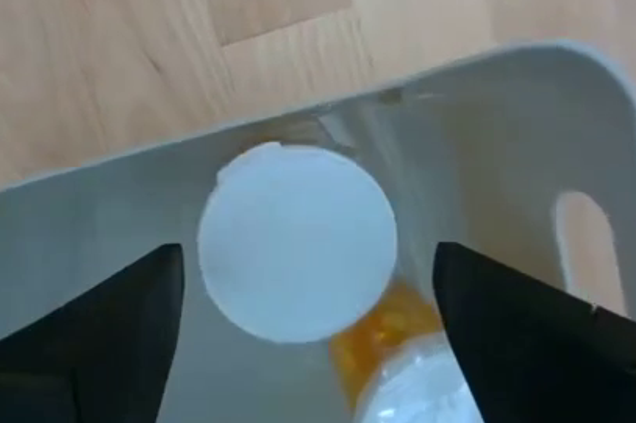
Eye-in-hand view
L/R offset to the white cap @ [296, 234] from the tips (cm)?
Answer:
0.2 left
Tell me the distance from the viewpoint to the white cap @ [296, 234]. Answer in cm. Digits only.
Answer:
11.1
